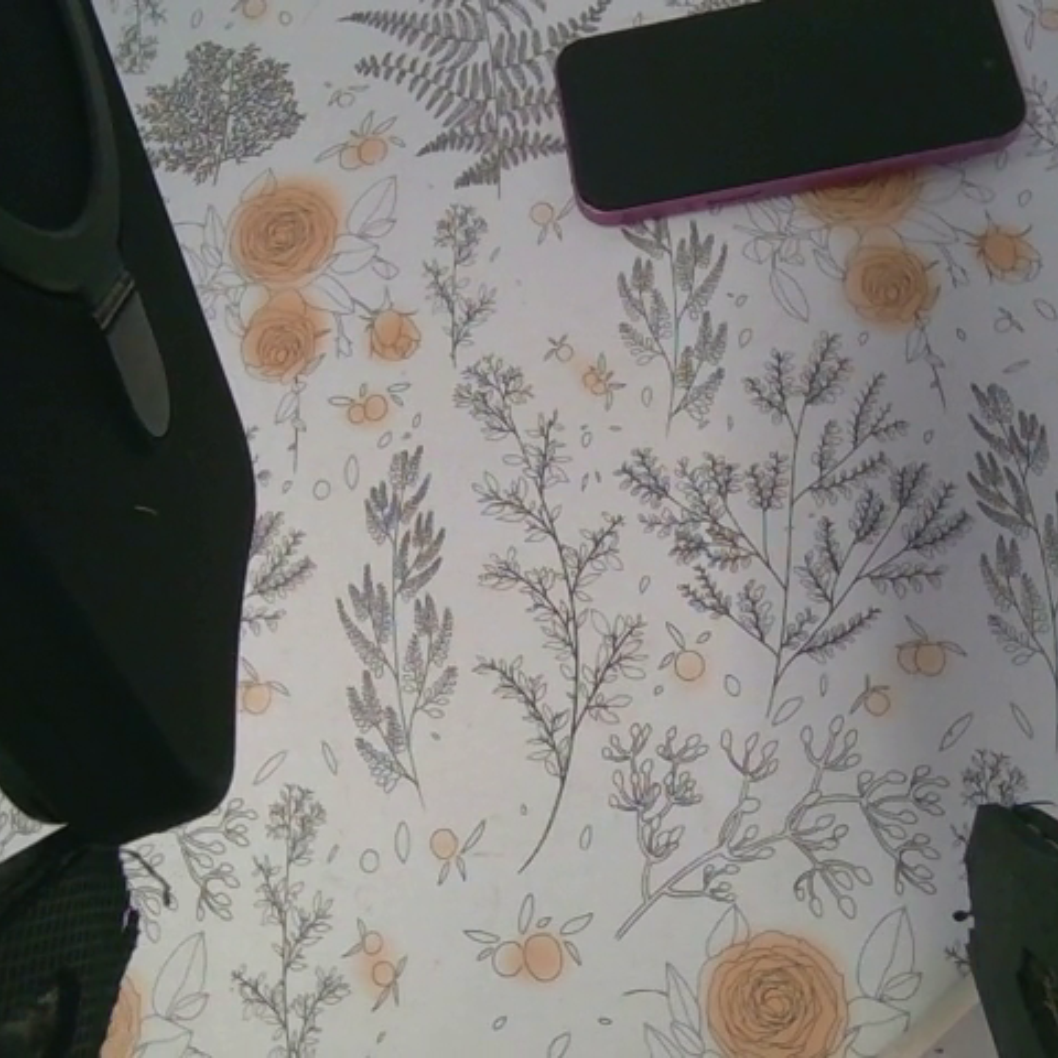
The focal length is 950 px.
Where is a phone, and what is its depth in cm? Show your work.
Location: (790, 100)
Endpoints: (565, 135), (1009, 53)
Apparent size = √((1009 - 565)² + (135 - 53)²) = 452 px
Actual size ≈ 14.7 cm
Distance = focal length · actual size / apparent size = 950 · 14.7 / 452 = 30.9 cm
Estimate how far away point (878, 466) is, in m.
0.29
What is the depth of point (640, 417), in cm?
30.2
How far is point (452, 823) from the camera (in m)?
0.28
